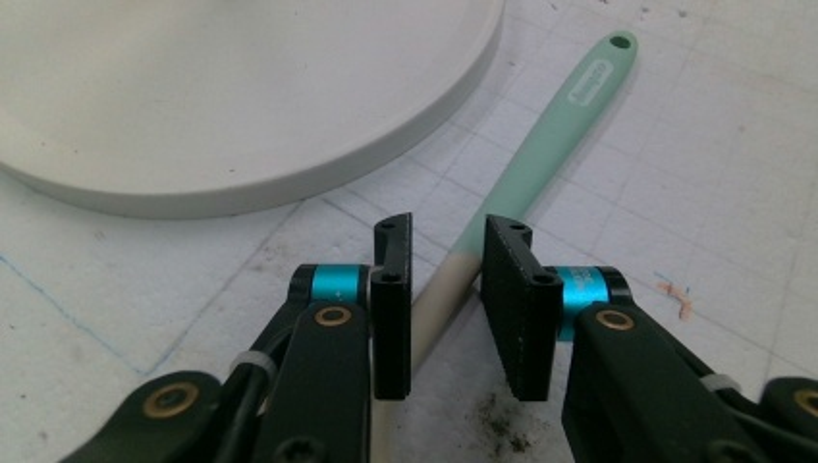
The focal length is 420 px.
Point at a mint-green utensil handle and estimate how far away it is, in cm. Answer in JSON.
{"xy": [583, 97], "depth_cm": 13.6}
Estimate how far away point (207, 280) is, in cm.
11.3
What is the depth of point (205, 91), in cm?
13.1
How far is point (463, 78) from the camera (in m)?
0.134
